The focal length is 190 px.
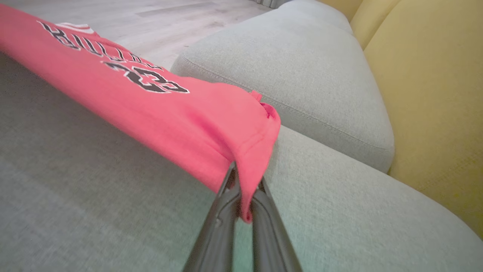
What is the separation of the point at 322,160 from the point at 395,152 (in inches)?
12.45

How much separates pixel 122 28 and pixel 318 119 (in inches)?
54.16

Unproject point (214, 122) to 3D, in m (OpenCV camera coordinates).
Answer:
(-0.022, -0.022, 0.144)

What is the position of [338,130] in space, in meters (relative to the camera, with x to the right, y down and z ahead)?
(0.196, -0.041, 0.375)

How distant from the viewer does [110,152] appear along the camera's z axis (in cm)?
15.0

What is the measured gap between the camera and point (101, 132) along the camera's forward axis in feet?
0.52

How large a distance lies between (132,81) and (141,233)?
0.445 ft

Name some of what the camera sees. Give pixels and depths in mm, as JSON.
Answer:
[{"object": "garment", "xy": [188, 113], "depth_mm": 153}]

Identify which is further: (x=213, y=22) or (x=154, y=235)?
(x=213, y=22)

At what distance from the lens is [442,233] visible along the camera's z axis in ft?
0.71

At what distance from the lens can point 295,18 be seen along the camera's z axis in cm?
82.7

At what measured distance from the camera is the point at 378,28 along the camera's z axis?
1.02 m

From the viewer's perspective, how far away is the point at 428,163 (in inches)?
13.86

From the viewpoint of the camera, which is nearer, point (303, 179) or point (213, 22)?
point (303, 179)

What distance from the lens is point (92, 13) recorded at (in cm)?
118.1

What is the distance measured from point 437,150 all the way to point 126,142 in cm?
50.7

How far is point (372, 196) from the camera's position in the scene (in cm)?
22.0

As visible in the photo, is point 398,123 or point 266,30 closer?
point 398,123
